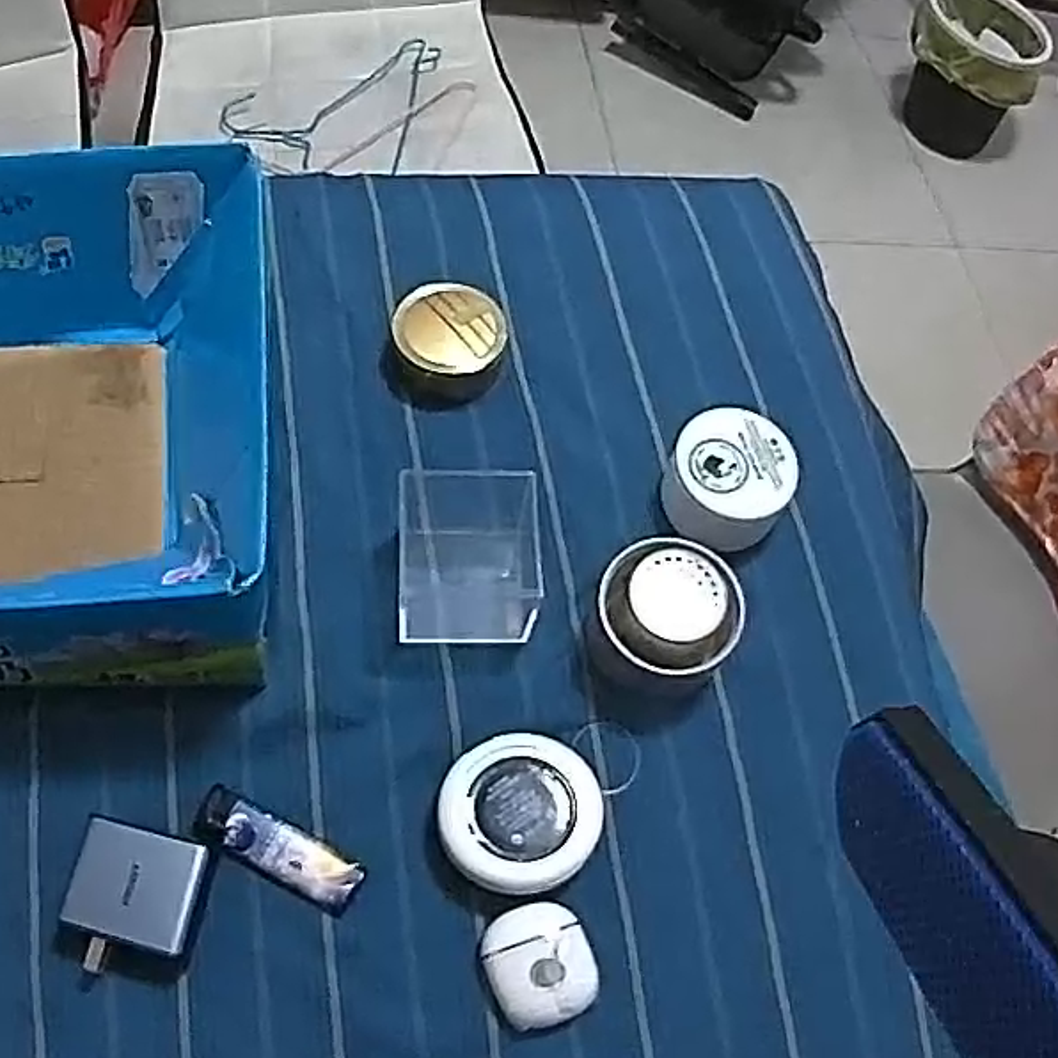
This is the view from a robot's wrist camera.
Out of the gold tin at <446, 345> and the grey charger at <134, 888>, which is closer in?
the grey charger
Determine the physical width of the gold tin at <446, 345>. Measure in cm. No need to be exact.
7 cm
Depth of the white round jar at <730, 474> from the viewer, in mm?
583 mm
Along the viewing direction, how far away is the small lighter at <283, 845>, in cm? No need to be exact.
49 cm
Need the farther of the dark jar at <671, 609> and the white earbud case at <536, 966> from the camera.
the dark jar
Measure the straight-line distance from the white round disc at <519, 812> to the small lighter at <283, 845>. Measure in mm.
114 mm
